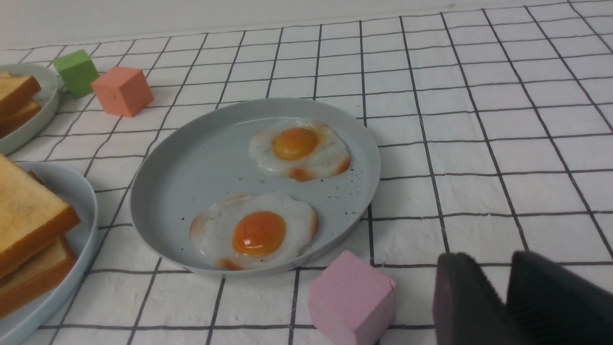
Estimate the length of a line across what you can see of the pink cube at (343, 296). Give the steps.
Real span ≈ 4.7 cm
Endpoints: (317, 277), (386, 328)
Span in the image = √((386 - 317)² + (328 - 277)²) = 86 px
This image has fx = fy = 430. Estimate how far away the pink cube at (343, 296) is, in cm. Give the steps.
Distance = focal length × real span / span in the image = 430 × 4.7 / 86 = 23.5 cm
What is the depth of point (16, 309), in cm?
28.1
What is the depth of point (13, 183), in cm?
31.0
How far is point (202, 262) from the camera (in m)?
0.29
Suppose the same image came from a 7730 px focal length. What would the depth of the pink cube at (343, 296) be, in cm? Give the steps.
Distance = focal length × real span / span in the image = 7730 × 4.7 / 86 = 422.5 cm
